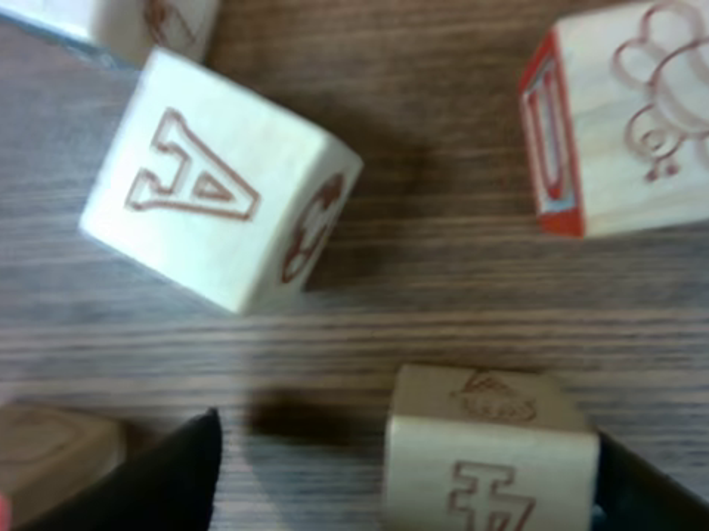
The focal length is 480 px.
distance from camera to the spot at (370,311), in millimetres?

102 mm

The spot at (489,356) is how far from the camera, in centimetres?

9.8 cm

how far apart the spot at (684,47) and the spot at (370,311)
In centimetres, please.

7.1 cm

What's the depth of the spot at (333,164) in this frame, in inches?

3.2 in

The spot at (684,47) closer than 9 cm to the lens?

yes

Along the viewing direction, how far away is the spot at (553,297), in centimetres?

9.6 cm

